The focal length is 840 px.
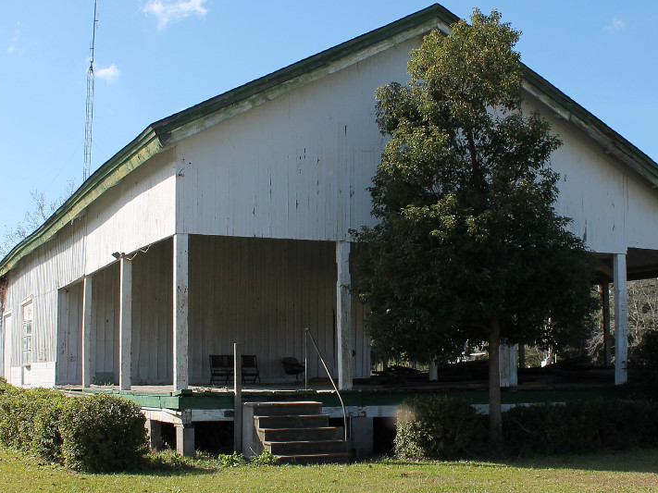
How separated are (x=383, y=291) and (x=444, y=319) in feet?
3.57

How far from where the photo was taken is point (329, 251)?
767 inches

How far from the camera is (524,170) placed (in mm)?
12850

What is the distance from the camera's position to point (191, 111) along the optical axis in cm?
1329

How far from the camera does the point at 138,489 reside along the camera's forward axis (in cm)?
957

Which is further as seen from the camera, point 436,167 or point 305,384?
point 305,384

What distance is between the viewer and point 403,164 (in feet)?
41.1

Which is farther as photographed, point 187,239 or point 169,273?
point 169,273

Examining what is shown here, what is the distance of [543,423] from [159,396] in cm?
609

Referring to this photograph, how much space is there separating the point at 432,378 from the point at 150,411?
819cm

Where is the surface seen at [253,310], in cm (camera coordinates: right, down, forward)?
(-173, 147, 1928)

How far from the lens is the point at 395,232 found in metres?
12.4

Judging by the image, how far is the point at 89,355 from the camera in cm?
1894

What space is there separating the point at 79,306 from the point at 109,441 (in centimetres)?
1176

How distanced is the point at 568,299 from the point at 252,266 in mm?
8850

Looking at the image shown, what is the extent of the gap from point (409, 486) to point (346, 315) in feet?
15.7

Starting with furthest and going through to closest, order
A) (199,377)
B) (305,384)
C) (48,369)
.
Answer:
(48,369), (199,377), (305,384)

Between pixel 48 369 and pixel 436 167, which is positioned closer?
pixel 436 167

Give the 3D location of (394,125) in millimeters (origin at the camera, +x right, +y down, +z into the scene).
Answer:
(1075, -1979, 13654)

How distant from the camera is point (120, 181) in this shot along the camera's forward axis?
16623 mm

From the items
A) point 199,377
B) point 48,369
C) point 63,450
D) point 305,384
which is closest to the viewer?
point 63,450

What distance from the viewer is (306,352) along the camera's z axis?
1916 centimetres

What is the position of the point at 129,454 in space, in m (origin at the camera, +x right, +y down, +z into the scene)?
(-2.64, 2.76, 11.18)
